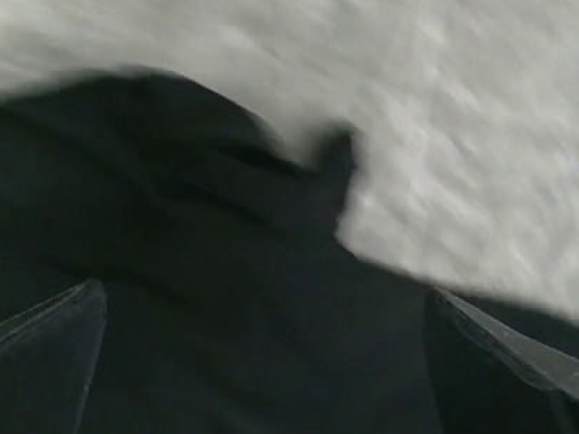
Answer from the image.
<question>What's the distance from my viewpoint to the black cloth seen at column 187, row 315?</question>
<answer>It's roughly 25.2 centimetres from the lens.</answer>
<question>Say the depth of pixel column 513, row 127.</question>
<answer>That's 32.9 centimetres.</answer>
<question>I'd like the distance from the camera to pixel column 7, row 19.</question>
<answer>19.8 centimetres, roughly.</answer>
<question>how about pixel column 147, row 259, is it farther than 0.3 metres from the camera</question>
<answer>No.</answer>
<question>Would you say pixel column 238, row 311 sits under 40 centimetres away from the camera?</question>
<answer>Yes.</answer>
